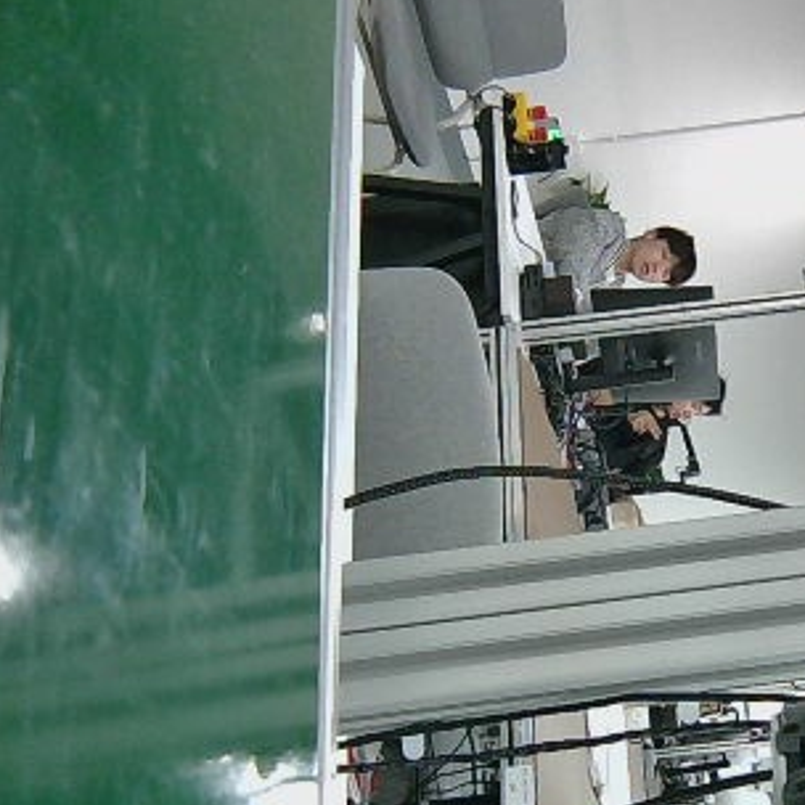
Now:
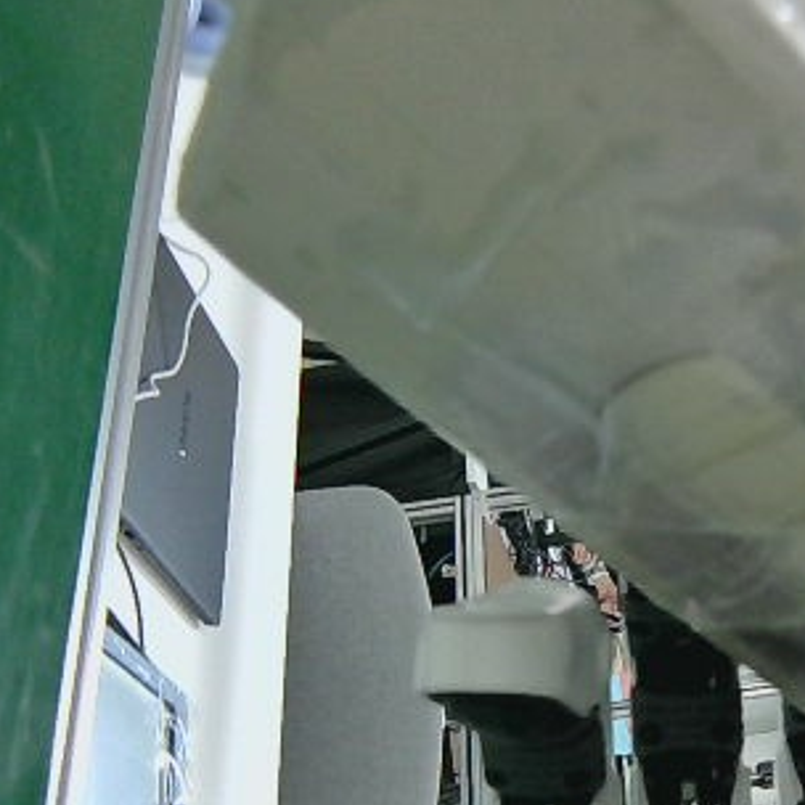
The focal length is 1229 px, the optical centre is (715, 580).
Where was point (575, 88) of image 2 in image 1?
out of view
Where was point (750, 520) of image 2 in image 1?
out of view
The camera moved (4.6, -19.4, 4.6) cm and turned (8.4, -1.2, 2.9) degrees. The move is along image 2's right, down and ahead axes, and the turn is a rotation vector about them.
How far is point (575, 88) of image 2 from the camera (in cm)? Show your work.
Match in image 1: out of view, so can't triangulate
Depth ≈ 13.7 cm
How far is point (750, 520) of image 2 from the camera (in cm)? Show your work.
Match in image 1: out of view, so can't triangulate
Depth ≈ 17.7 cm
